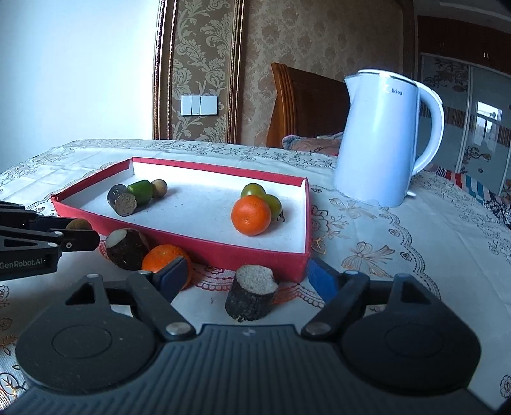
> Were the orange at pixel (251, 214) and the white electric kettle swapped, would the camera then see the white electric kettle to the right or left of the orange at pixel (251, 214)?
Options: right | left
left
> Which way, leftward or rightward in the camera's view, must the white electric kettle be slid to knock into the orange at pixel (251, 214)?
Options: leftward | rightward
leftward
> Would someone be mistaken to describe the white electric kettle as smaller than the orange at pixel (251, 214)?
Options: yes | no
yes
